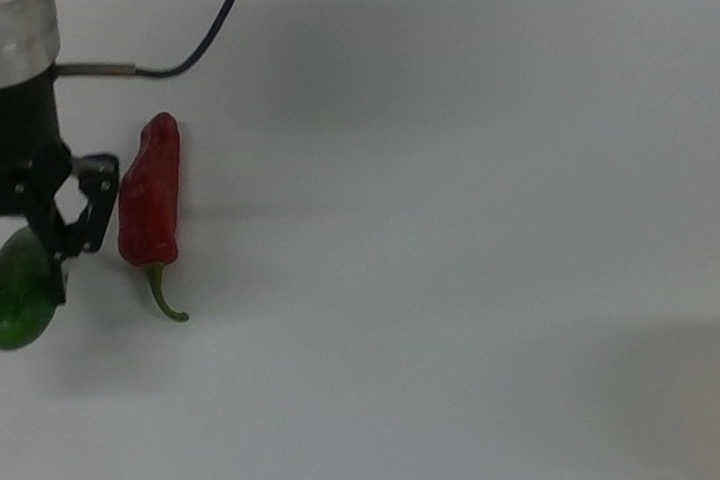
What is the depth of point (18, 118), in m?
0.65
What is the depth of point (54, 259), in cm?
74.2
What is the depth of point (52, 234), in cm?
72.5
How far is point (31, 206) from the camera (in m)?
0.70
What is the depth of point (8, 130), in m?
0.65
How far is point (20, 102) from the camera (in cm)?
64.0
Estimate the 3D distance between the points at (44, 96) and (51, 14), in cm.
5.0
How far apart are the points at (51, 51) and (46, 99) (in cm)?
3.3
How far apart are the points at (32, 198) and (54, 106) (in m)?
0.06
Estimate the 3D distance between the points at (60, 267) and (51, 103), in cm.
12.6
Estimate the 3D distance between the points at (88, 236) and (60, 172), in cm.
5.0
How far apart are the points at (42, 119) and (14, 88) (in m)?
0.02
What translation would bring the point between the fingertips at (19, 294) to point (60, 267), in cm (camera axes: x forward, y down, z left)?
-1.7, -1.7, -3.2
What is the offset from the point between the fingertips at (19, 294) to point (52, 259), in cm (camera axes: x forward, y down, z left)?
-2.6, -2.2, -2.9
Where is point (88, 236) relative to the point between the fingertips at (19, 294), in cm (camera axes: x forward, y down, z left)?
-3.7, -3.5, -5.5
